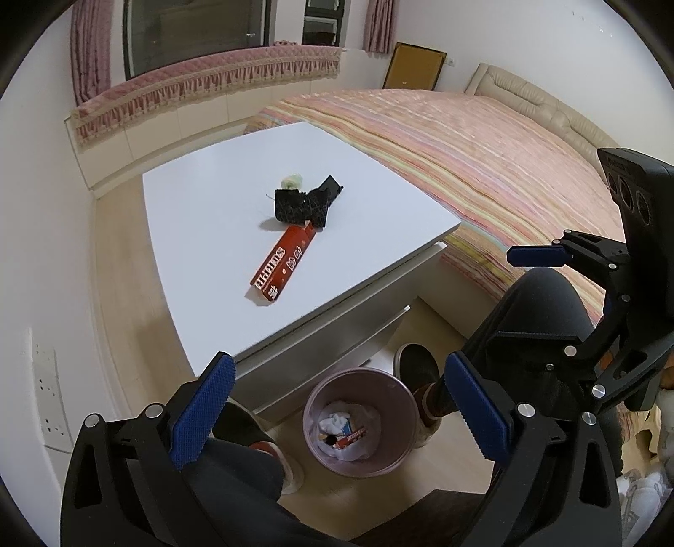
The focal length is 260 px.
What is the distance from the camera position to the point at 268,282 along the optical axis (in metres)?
0.209

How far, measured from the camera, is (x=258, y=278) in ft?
0.683

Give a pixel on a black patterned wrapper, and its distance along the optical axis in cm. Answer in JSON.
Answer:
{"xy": [300, 206], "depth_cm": 25.4}

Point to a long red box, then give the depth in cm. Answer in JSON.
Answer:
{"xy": [284, 262], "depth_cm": 22.3}

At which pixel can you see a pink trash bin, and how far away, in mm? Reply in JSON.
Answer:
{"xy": [358, 421], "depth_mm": 569}

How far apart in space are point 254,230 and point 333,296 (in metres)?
0.115

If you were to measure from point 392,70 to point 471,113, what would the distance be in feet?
5.913

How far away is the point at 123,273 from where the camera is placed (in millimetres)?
749

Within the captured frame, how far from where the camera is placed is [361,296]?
10.99 inches

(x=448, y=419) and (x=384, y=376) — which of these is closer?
(x=384, y=376)

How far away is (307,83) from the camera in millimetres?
1473

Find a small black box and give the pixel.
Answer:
(331, 187)

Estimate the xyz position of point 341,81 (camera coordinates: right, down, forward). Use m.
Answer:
(0.011, -1.662, 1.628)

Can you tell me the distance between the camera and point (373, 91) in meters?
0.996

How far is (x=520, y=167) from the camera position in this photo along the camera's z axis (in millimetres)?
685

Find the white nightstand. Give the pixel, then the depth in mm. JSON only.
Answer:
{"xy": [211, 236], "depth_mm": 250}

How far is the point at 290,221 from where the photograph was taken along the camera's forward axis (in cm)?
26.1

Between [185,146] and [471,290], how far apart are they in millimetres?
1743

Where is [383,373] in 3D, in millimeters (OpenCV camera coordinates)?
(80, 162, 456)

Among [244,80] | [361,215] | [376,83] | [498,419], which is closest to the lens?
[498,419]

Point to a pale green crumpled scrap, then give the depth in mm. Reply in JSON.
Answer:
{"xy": [292, 181], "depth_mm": 291}

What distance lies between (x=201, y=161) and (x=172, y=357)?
0.564m

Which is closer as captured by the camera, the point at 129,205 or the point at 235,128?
the point at 129,205
